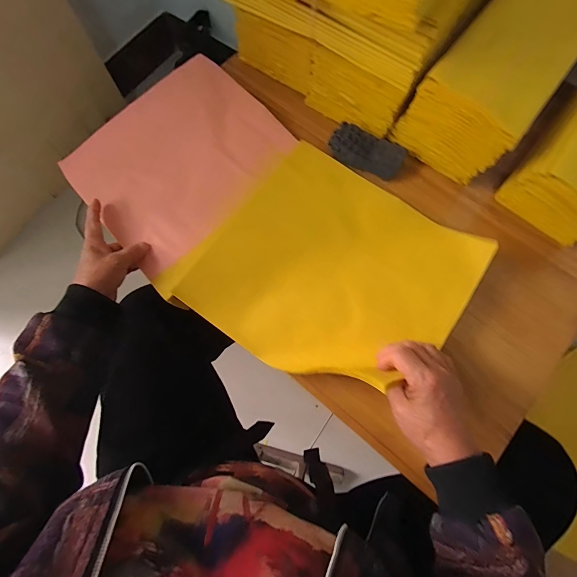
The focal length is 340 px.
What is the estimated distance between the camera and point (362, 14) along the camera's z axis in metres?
0.39

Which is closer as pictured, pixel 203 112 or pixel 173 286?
pixel 173 286

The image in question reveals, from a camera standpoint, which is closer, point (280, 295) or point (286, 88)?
point (280, 295)

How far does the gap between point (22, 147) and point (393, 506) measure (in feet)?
3.52

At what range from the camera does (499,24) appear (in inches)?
16.40

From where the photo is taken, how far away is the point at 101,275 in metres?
0.41

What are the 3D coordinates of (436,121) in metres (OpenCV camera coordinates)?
(0.195, -0.220, 0.443)

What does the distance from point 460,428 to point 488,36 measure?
0.46m

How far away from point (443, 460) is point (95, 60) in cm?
107.6

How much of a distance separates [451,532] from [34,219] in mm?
1146

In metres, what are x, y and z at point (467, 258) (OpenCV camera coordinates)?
(0.227, -0.038, 0.427)

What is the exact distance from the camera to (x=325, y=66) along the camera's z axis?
48.9 cm

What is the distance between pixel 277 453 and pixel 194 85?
0.79 m

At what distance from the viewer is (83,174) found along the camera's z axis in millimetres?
503

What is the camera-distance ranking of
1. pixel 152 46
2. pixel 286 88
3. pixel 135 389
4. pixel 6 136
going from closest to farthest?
1. pixel 135 389
2. pixel 286 88
3. pixel 6 136
4. pixel 152 46

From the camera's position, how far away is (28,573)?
19.2 cm

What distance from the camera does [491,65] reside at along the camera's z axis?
0.41 metres

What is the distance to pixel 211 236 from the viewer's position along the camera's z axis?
1.490ft

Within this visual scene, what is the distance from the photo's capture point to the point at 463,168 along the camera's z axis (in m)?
0.48

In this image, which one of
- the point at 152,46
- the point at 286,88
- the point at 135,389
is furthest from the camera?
the point at 152,46

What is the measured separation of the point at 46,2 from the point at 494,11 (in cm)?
86.3

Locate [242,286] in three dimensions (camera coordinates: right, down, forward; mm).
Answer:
(-61, -2, 447)
